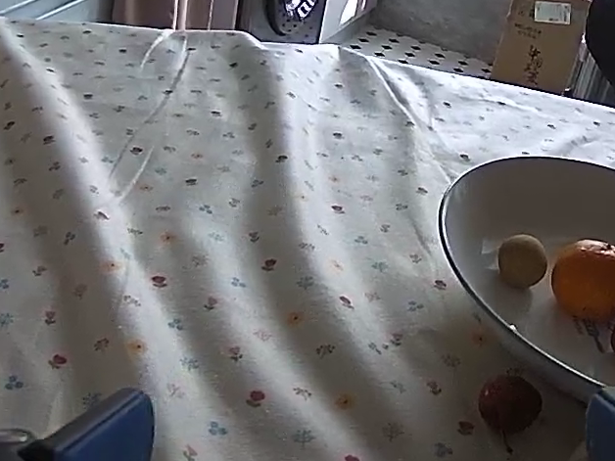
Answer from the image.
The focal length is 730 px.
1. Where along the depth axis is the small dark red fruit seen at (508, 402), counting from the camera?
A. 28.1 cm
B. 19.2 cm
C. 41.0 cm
A
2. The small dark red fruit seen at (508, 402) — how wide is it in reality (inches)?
1.0 in
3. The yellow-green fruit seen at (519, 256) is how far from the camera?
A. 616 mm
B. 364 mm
B
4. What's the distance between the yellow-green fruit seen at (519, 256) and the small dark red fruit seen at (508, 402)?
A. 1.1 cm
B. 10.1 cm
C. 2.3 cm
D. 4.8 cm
B
